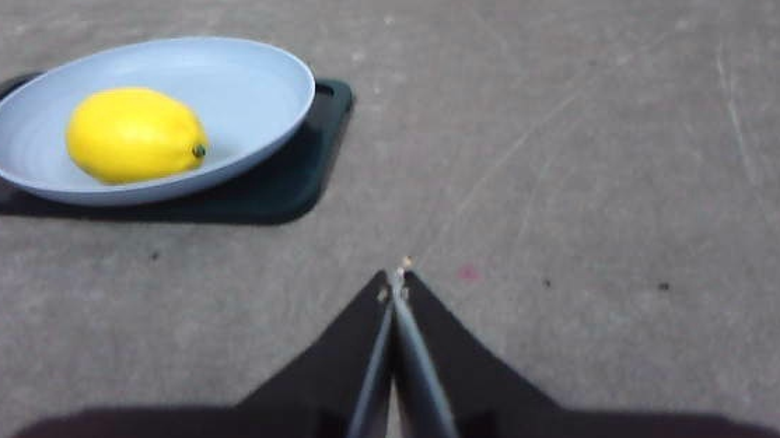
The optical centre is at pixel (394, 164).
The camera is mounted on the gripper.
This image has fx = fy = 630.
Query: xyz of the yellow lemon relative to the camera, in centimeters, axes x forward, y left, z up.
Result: (32.8, 13.3, 1.5)
